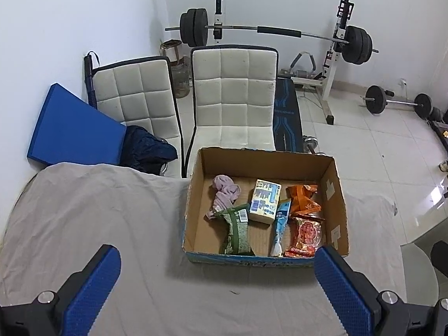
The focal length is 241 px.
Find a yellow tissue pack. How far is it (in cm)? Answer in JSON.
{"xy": [265, 202], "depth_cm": 52.9}
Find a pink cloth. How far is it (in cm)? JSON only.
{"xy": [225, 193], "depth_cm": 54.2}
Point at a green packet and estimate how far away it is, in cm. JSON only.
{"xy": [236, 230], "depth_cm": 48.1}
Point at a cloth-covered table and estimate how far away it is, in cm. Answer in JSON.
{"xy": [105, 224], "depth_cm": 53.9}
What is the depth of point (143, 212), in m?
0.560
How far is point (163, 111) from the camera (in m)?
1.030
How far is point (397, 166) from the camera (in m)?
1.507
